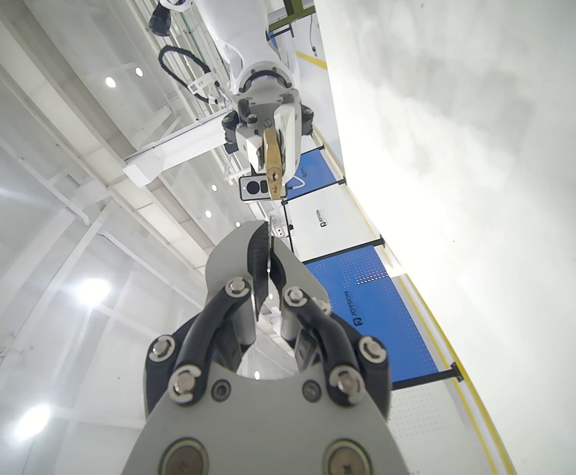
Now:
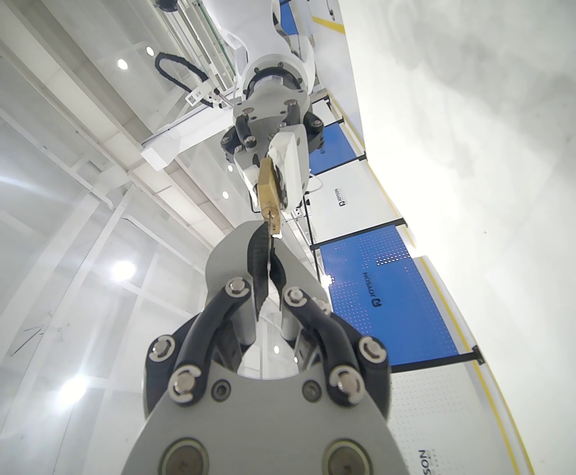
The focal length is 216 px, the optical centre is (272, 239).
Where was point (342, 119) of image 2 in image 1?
[322, 146]
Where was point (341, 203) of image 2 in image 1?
[322, 224]
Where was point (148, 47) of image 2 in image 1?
[137, 68]
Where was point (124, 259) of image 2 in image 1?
[97, 278]
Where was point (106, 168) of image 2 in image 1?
[85, 182]
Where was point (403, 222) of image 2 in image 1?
[381, 242]
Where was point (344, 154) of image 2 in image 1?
[325, 178]
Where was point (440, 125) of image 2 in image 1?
[411, 147]
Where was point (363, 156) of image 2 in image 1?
[343, 181]
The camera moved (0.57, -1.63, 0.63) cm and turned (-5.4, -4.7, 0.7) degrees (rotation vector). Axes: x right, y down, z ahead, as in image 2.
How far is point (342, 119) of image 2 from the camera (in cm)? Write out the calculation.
In image 1: (322, 146)
Lens distortion: small
With the camera's turn undone = (322, 146) rotated by (5.4, 4.7, -0.7) degrees = (343, 117)
Parallax in y = 117 - 119 = -2 px, too small to triangulate
Estimated depth: about 400.8 cm
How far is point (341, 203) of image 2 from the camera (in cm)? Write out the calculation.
In image 1: (322, 224)
Lens distortion: small
With the camera's turn undone = (322, 224) rotated by (5.4, 4.7, -0.7) degrees = (341, 202)
Parallax in y = 202 - 203 = -1 px, too small to triangulate
Estimated depth: about 291.5 cm
